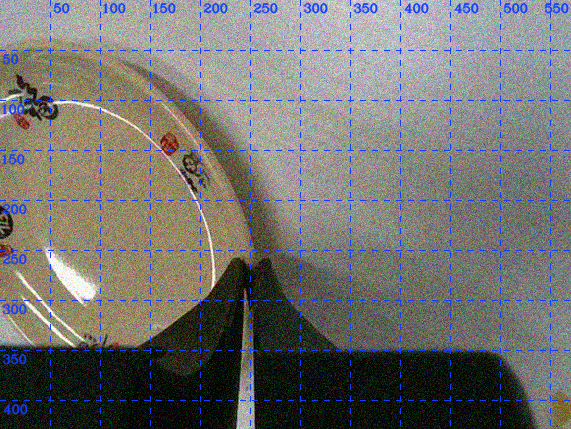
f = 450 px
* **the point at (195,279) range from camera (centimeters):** 17.3
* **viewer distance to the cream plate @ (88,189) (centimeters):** 17.7
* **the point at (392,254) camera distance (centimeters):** 14.2
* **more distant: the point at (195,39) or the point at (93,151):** point at (93,151)
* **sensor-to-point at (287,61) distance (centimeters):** 13.3
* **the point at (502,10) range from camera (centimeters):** 10.9
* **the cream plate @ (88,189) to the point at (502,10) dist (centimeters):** 15.3
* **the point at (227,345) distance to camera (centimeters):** 7.8
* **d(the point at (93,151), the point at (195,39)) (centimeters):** 6.2
